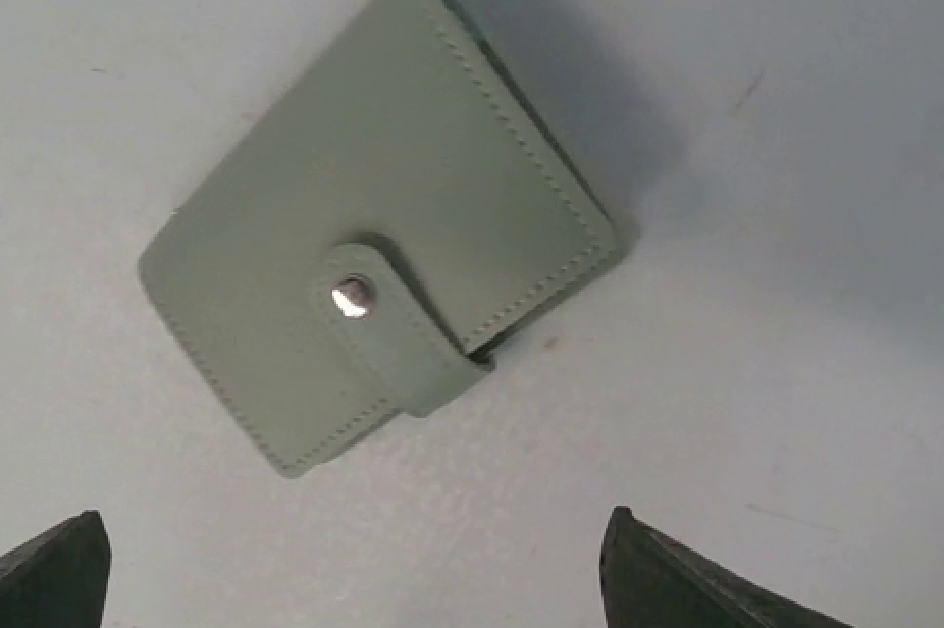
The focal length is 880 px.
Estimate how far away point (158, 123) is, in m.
0.236
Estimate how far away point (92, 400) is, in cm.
28.2
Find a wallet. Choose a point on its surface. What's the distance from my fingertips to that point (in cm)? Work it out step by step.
Where the fingertips would meet: at (350, 535), depth: about 14.9 cm
Wallet: at (392, 221), depth: about 19.6 cm
Forward = object depth - fingertip depth = 19.6 - 14.9 = 4.7 cm
Right of the fingertips: about 0.9 cm
Down from the fingertips: about -6.5 cm
Total distance = sqrt(forward^2 + right^2 + down^2) = sqrt(4.7^2 + 0.9^2 + (-6.5)^2) = 8.1 cm
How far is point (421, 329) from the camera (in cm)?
20.0
